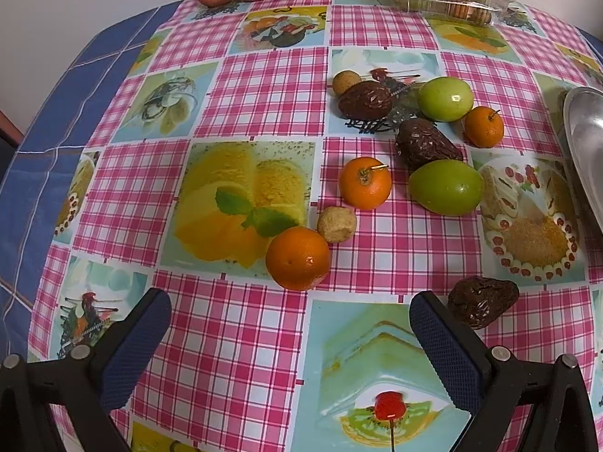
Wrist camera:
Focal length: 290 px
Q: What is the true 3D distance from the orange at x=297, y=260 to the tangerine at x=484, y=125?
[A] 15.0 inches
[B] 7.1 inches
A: B
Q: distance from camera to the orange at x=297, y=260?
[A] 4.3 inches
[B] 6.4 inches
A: B
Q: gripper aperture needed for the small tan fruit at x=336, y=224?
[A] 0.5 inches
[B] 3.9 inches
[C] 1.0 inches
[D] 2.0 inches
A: C
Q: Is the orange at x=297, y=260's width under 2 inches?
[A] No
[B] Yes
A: B
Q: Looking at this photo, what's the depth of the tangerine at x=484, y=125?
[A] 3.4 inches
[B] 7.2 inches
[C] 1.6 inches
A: B
